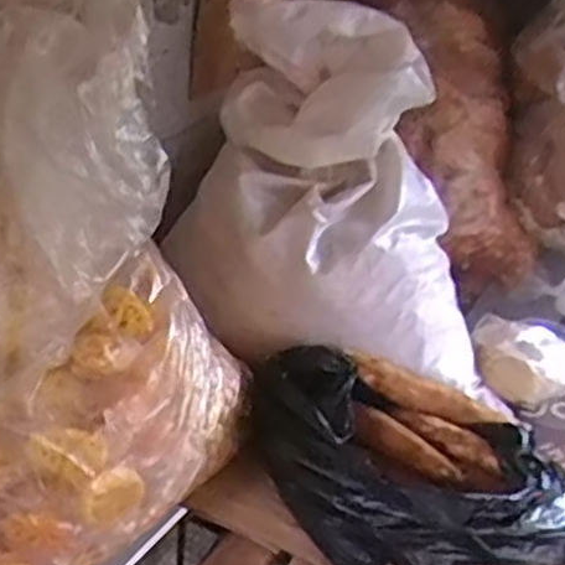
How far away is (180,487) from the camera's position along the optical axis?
2.622ft

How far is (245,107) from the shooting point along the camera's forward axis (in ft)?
3.39

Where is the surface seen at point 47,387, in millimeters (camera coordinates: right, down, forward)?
(-193, 86, 700)

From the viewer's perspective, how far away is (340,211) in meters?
0.98

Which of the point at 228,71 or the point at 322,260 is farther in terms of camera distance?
the point at 228,71

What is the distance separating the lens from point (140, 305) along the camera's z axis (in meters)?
0.75

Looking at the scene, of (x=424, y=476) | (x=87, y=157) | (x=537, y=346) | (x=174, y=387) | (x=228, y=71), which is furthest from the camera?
(x=228, y=71)

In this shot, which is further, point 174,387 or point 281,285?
point 281,285

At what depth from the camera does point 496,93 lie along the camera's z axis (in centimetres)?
134.3

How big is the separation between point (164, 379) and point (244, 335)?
11.34 inches

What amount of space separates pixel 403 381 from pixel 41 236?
467 millimetres

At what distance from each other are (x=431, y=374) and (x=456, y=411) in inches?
1.98

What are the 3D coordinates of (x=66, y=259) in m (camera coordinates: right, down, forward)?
(-0.160, -0.017, 0.634)

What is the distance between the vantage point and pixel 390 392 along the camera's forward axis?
95.3 cm

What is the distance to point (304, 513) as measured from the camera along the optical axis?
0.85 metres

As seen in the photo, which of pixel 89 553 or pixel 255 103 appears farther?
pixel 255 103

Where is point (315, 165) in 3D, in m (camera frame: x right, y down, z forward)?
(0.037, -0.134, 1.018)

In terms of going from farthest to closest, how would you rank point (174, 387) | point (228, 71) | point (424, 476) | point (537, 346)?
point (228, 71) → point (537, 346) → point (424, 476) → point (174, 387)

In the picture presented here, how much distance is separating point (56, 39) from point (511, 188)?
0.91 metres

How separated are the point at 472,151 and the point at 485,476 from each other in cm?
59.3

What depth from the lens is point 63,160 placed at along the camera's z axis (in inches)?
24.20

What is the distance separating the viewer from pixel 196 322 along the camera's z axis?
2.714 feet

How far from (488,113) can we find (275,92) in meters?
0.44
